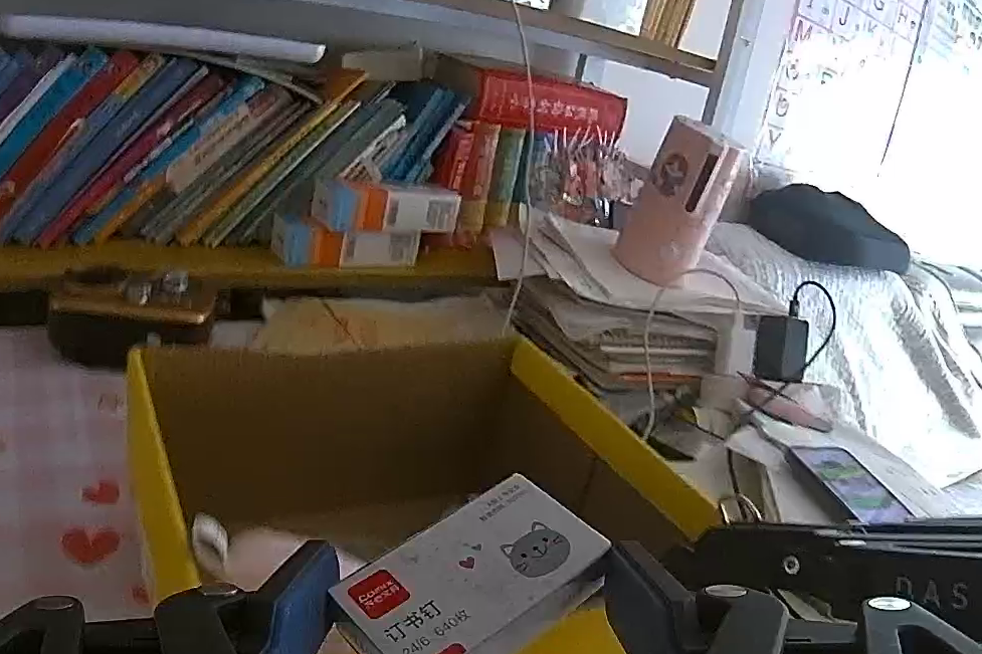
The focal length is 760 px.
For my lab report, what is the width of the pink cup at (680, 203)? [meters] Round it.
0.08 meters
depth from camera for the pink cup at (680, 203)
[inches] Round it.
28 inches
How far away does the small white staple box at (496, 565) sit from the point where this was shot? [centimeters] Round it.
15 centimeters
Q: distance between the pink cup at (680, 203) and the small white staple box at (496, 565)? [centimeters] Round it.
62 centimeters
